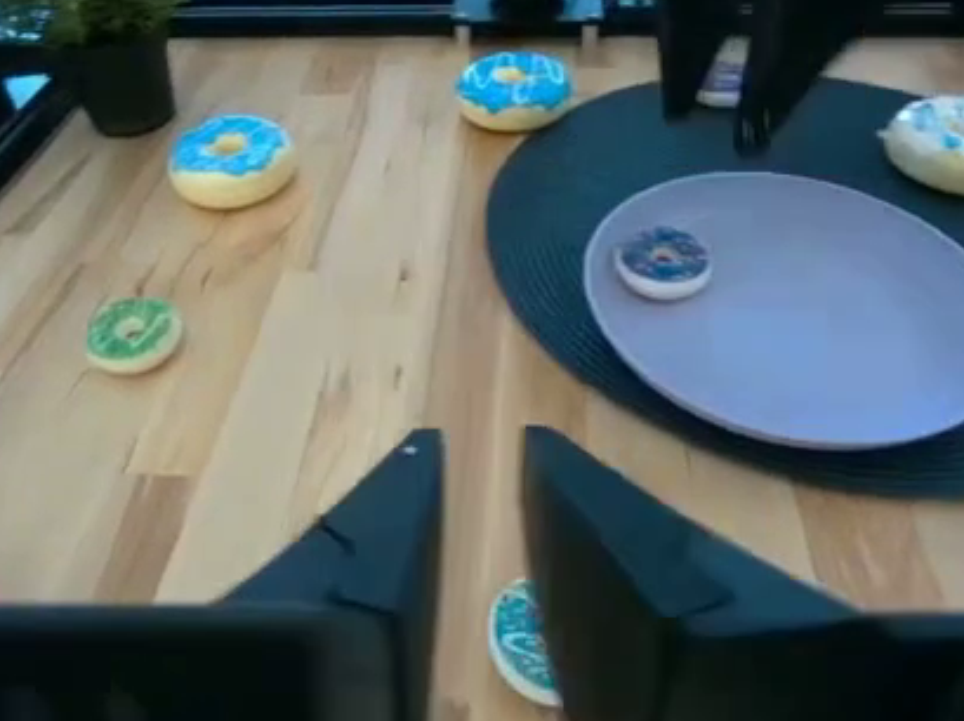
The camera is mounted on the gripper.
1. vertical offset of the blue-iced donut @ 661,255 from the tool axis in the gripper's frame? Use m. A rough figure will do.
down: 0.05 m
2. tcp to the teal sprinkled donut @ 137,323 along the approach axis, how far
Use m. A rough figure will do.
0.29 m
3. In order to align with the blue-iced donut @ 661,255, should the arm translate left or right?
right
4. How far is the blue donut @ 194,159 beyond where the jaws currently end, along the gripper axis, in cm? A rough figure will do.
41 cm
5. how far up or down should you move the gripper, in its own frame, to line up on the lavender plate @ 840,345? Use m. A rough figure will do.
down: 0.08 m
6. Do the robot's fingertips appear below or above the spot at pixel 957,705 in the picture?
above
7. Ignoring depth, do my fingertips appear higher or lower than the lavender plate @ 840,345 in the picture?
lower
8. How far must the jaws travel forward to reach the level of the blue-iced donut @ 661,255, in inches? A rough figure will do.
12 in
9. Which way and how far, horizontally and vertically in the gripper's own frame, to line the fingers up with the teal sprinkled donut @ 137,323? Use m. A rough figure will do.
left: 0.16 m / down: 0.08 m
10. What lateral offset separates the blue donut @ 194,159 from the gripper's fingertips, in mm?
left: 157 mm
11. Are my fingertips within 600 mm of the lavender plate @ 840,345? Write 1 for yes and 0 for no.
1
